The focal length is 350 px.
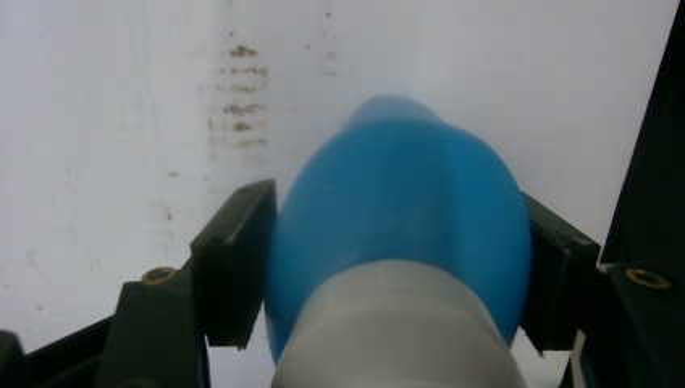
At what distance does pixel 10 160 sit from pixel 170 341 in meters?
0.292

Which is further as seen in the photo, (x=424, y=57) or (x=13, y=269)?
(x=13, y=269)

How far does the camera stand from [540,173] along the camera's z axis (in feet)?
0.709

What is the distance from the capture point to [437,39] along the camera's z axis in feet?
0.660

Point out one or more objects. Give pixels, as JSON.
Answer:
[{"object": "bottle", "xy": [396, 202]}]

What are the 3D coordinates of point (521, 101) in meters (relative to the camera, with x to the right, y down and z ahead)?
(0.105, -0.055, 0.206)

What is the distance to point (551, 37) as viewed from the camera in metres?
0.195

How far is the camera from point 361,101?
8.46 inches

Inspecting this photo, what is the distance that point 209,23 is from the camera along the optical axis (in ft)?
0.693

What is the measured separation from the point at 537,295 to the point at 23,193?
1.088 ft

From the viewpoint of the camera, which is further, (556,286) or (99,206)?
(99,206)

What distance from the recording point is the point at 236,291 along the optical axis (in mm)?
75

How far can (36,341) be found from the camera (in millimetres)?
295

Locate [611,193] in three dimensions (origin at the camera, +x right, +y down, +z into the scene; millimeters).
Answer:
(166, -1, 215)

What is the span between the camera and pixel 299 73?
214 millimetres

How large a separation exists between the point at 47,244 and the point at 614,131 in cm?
39.9

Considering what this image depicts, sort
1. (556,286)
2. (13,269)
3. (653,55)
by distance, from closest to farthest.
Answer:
(556,286) → (653,55) → (13,269)

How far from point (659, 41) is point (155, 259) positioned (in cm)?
34.7
